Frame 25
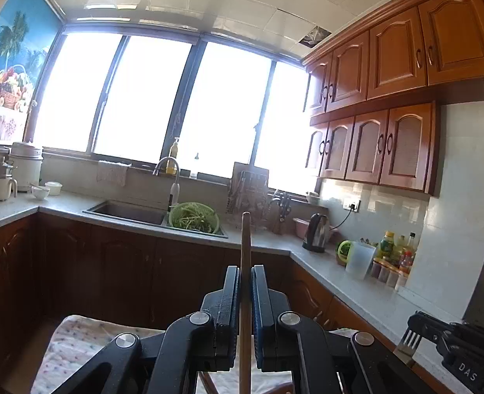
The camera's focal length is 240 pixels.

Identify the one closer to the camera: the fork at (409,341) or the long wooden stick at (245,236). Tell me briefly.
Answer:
The long wooden stick is closest.
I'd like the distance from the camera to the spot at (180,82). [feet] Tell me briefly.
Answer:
The depth is 5.7ft.
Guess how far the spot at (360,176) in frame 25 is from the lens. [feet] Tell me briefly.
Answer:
4.0ft from the camera.
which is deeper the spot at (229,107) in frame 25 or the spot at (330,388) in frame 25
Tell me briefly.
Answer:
The spot at (229,107) in frame 25 is more distant.
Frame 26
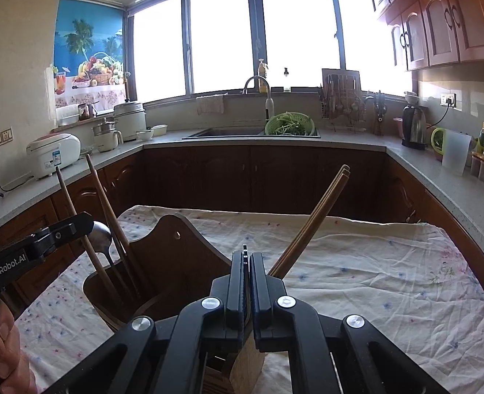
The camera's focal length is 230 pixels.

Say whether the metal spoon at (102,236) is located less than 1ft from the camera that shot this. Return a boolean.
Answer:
True
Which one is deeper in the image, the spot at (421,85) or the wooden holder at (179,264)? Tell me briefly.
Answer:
The spot at (421,85) is further away.
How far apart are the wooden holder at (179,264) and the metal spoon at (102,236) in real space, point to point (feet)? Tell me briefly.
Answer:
I get 0.3ft.
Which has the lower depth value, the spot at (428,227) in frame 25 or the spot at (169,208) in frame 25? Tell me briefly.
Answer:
The spot at (428,227) in frame 25, it seems.
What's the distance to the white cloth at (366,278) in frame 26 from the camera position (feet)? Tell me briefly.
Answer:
Roughly 1.0ft from the viewpoint.
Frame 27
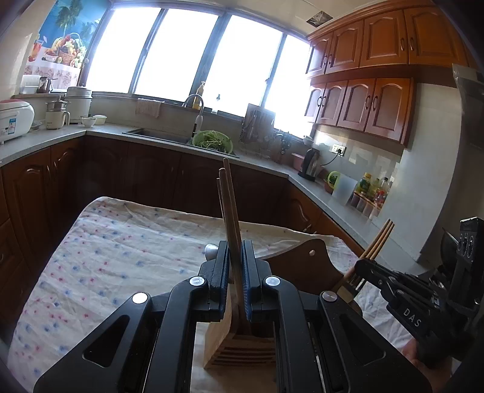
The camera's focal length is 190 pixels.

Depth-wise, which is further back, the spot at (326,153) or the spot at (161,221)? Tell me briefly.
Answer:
The spot at (326,153) is the more distant one.
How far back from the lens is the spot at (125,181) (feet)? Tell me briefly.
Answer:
About 3.5ft from the camera.
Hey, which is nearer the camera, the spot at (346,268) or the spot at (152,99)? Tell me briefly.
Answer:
The spot at (346,268) is nearer.
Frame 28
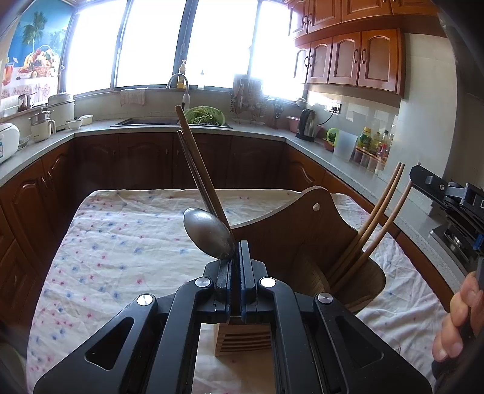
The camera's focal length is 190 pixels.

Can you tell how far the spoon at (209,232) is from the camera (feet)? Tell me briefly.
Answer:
The camera is 0.3ft from the spoon at (209,232).
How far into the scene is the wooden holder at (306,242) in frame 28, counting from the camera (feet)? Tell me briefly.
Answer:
I'd say 0.5ft.
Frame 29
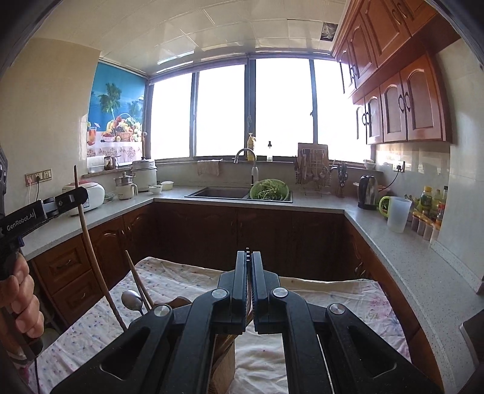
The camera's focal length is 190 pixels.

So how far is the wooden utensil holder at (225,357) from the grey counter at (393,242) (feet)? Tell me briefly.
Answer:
Best guess: 2.5ft.
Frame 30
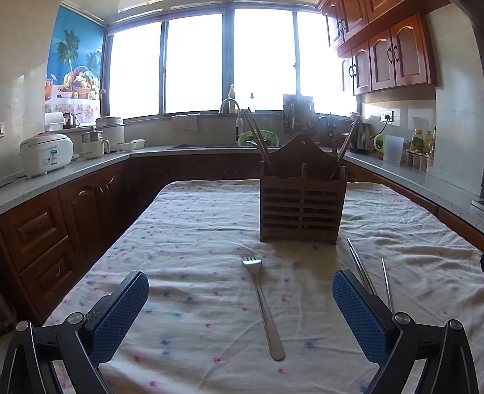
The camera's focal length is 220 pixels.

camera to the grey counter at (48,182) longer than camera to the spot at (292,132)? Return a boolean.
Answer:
False
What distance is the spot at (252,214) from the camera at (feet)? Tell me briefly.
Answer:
I'd say 1.7ft.
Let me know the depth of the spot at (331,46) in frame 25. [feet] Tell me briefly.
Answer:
Roughly 4.6ft.
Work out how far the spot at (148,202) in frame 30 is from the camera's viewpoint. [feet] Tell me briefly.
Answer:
It's about 4.9ft away.
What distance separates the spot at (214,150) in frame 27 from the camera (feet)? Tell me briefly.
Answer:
Estimated at 4.0ft.
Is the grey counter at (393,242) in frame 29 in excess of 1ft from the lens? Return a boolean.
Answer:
True
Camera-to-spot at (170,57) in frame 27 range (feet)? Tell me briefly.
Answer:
Roughly 4.5ft from the viewpoint.
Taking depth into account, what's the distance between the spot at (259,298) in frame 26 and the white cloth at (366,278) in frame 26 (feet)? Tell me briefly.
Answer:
1.0ft or so.
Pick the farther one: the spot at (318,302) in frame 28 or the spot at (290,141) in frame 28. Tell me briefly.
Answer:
It would be the spot at (290,141) in frame 28.
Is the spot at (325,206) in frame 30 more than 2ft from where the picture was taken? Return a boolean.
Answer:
False
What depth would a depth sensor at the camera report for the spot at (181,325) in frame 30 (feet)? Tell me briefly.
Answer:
Looks like 0.7ft.
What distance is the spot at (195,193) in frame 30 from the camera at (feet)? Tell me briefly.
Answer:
The depth is 2.1ft.
